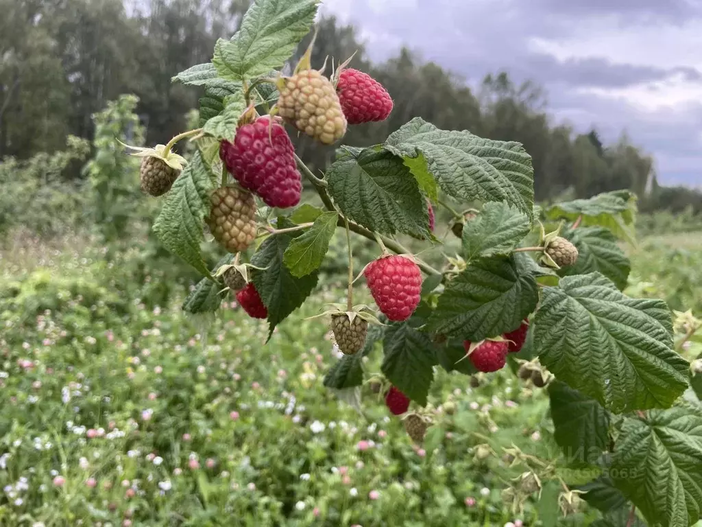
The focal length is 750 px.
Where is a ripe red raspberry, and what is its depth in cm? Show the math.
Location: (264, 162)
Edge pixels: (239, 127), (293, 206)
Size in the image = √((293 − 239)² + (206 − 127)²) = 96 px
Actual size ≈ 2.6 cm
Depth = focal length × actual size ÷ size in the image = 750 × 2.6 ÷ 96 = 20.3 cm
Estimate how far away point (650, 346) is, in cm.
25.8
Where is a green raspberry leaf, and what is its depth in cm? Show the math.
Location: (609, 344)
Edge pixels: (542, 298), (681, 393)
Size in the image = √((681 − 542)² + (393 − 298)²) = 168 px
Actual size ≈ 5.9 cm
Depth = focal length × actual size ÷ size in the image = 750 × 5.9 ÷ 168 = 26.3 cm
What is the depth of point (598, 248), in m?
0.347
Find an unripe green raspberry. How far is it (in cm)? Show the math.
Location: (312, 106)
Edge pixels: (289, 77), (339, 139)
Size in the image = √((339 − 289)² + (139 − 77)²) = 80 px
Actual size ≈ 2.1 cm
Depth = focal length × actual size ÷ size in the image = 750 × 2.1 ÷ 80 = 19.7 cm
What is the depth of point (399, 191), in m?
0.229
